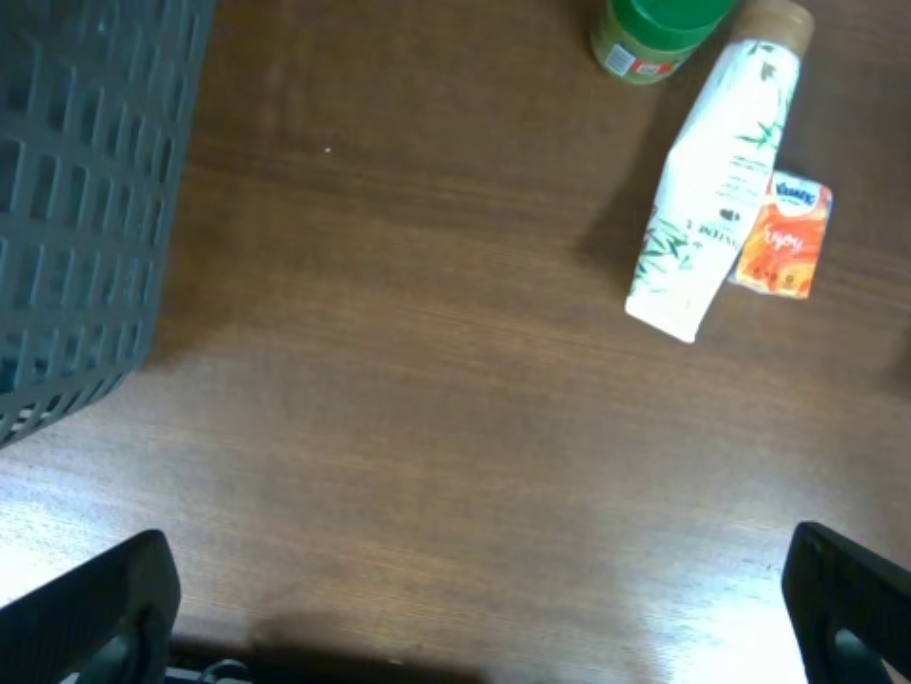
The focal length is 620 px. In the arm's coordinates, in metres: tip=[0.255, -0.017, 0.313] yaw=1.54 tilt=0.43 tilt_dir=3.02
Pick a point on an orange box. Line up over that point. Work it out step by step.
Orange box: pixel (777, 263)
Spot straight below the gripper: (464, 381)
Gap right in the image ~ 0.203 m
Gap up in the image ~ 0.080 m
Image right, in the arm's axes = (cos(yaw), sin(yaw)) = (cos(1.54), sin(1.54)) = (0.031, 1.000)
Image up, in the arm's axes = (-sin(yaw), cos(yaw)) = (-1.000, 0.031)
Move = gap right * image right + gap up * image up = 0.203 * (0.031, 1.000) + 0.080 * (-1.000, 0.031) = (-0.074, 0.205) m
New position = tip + move = (0.255, -0.017) + (-0.074, 0.205) = (0.181, 0.188) m
Length of the move = sqrt((-0.074)**2 + 0.205**2) = 0.218 m
Lined up before moving (within 0.02 m)? 0.218 >= 0.02, so no
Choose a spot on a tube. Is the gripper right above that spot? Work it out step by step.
Tube: pixel (725, 145)
Spot straight below the gripper: (464, 381)
Gap right in the image ~ 0.161 m
Gap up in the image ~ 0.152 m
Image right, in the arm's axes = (cos(yaw), sin(yaw)) = (cos(1.54), sin(1.54)) = (0.031, 1.000)
Image up, in the arm's axes = (-sin(yaw), cos(yaw)) = (-1.000, 0.031)
Move = gap right * image right + gap up * image up = 0.161 * (0.031, 1.000) + 0.152 * (-1.000, 0.031) = (-0.147, 0.166) m
New position = tip + move = (0.255, -0.017) + (-0.147, 0.166) = (0.108, 0.149) m
Length of the move = sqrt((-0.147)**2 + 0.166**2) = 0.222 m
Lined up (within 0.02 m)? 0.222 >= 0.02, so no
